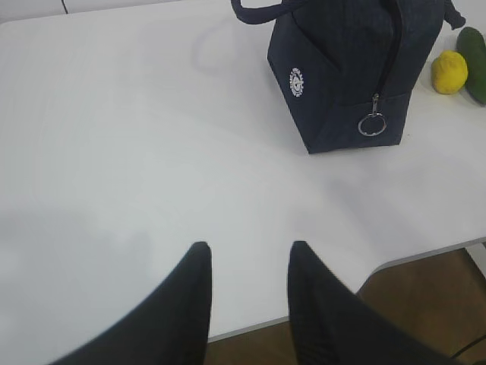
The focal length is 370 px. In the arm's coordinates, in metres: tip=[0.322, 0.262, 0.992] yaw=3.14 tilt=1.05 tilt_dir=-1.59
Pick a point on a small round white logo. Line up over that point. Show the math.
Small round white logo: at (295, 83)
Where the gripper would land: below the picture
Gap right in the picture: about 0.058 m
Gap up in the picture: about 0.286 m
Picture right, in the arm's axes = (cos(yaw), sin(yaw)) = (cos(3.14), sin(3.14)) = (-1.000, 0.002)
Picture up, in the arm's axes = (-sin(yaw), cos(yaw)) = (-0.002, -1.000)
Move = gap right * picture right + gap up * picture up = 0.058 * (-1.000, 0.002) + 0.286 * (-0.002, -1.000) = (-0.059, -0.286) m
Goal = tip + move = (0.322, 0.262) + (-0.059, -0.286) = (0.263, -0.024) m
Distance to move = sqrt((-0.059)^2 + (-0.286)^2) = 0.292 m
Lined up to begin with (within 0.02 m)? 0.292 >= 0.02, so no
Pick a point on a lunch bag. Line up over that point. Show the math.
Lunch bag: at (342, 68)
Where the gripper would land: below the picture
Gap right in the picture: about 0.089 m
Gap up in the picture: about 0.242 m
Picture right, in the arm's axes = (cos(yaw), sin(yaw)) = (cos(3.14), sin(3.14)) = (-1.000, 0.002)
Picture up, in the arm's axes = (-sin(yaw), cos(yaw)) = (-0.002, -1.000)
Move = gap right * picture right + gap up * picture up = 0.089 * (-1.000, 0.002) + 0.242 * (-0.002, -1.000) = (-0.089, -0.242) m
Goal = tip + move = (0.322, 0.262) + (-0.089, -0.242) = (0.233, 0.020) m
Distance to move = sqrt((-0.089)^2 + (-0.242)^2) = 0.258 m
Lined up to begin with (within 0.02 m)? 0.258 >= 0.02, so no
